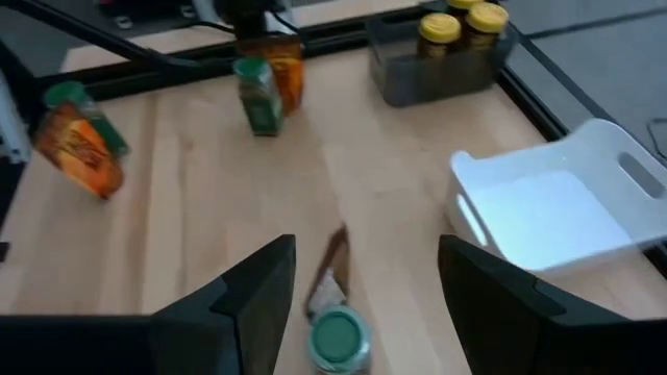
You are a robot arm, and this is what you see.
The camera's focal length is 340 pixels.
What would the packet @ (70,144) measure tip to tip in inches? Round it.
Answer:
roughly 4in
